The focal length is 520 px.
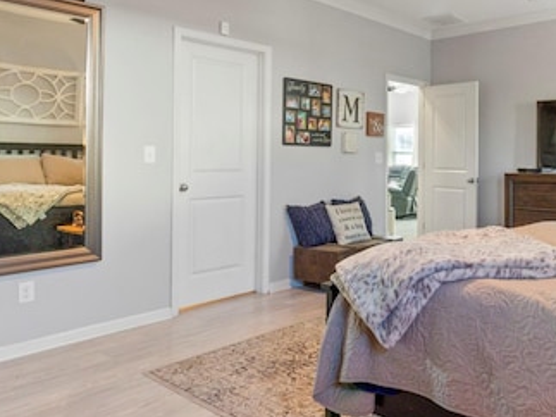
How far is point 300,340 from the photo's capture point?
3.18 meters

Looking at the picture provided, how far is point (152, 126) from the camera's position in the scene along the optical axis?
147 inches

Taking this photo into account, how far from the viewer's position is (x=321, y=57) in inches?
185

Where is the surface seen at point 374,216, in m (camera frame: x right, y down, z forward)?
(1.01, 0.08, 5.30)

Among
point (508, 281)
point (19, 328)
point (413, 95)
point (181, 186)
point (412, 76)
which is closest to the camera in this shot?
point (508, 281)

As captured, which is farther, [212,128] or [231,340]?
[212,128]

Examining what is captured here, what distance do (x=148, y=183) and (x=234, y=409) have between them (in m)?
1.84

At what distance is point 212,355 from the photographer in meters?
3.05

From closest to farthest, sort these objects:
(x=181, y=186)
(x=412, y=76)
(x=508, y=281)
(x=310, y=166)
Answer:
(x=508, y=281)
(x=181, y=186)
(x=310, y=166)
(x=412, y=76)

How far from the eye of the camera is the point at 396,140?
10.8m

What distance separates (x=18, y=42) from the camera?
3.22 m

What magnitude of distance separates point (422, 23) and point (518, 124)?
1545mm

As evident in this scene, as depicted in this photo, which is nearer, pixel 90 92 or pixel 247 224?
pixel 90 92

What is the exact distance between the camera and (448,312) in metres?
1.54

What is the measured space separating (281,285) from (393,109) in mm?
7003

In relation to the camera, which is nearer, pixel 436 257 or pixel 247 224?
pixel 436 257

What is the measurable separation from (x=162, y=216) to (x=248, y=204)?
796 mm

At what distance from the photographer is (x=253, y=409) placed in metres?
2.36

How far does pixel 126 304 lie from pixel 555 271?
286 cm

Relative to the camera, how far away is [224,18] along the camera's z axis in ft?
13.3

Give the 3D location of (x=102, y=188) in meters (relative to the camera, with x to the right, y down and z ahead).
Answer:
(-1.05, -0.13, 3.51)

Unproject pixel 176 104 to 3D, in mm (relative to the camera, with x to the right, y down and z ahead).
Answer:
(-688, -744, 3857)

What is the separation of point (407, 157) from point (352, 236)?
638 centimetres
